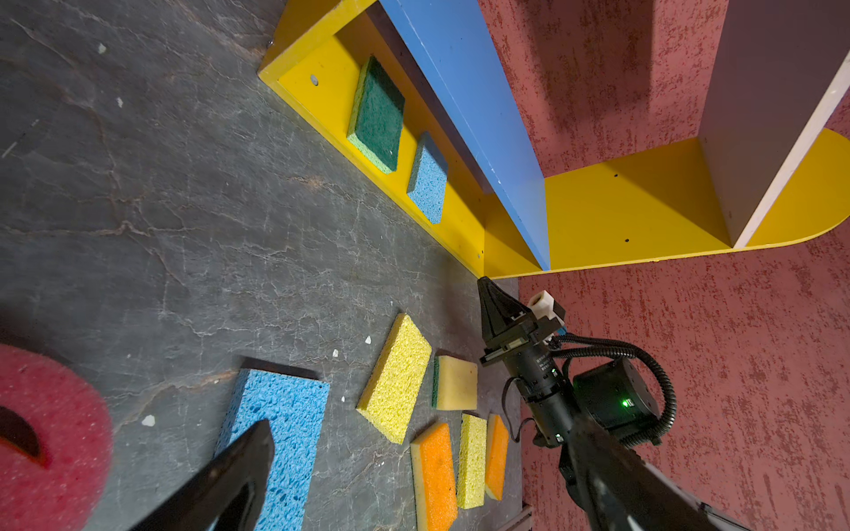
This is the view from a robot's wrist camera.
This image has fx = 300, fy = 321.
With the round red sponge at (72,406) as the goal, is the required motion of the pale yellow sponge at (388,399) to the left or to the right in the image? Answer in JSON.
Answer:
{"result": "left"}
Right or left — which way should the gripper go to back away from the blue sponge at (426,189)? Answer in JSON.
Answer:
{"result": "left"}
In the photo, is the green sponge at (379,100) further right or further left than the round red sponge at (72,406)? Answer in JSON.
Answer:
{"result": "right"}
In comparison to the green sponge at (379,100), how is the round red sponge at (72,406) placed relative to the camera: farther or closer? Answer in JSON.
Answer:
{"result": "closer"}
gripper needs to back off from the green sponge at (379,100) — up or down in the frame? Answer in JSON.
Answer:
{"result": "down"}
